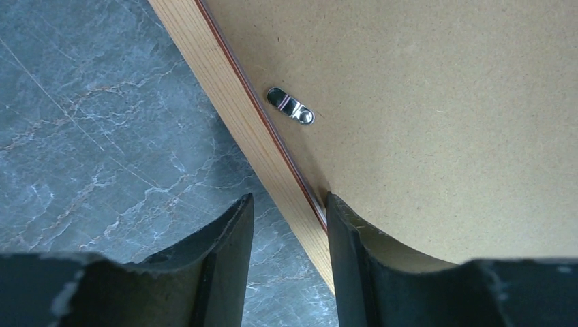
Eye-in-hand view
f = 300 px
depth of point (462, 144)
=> around 15.3 centimeters
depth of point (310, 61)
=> around 13.0 centimeters
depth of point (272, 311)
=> around 19.9 centimeters
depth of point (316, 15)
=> around 12.2 centimeters
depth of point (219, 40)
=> around 11.7 centimeters
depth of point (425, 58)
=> around 13.2 centimeters
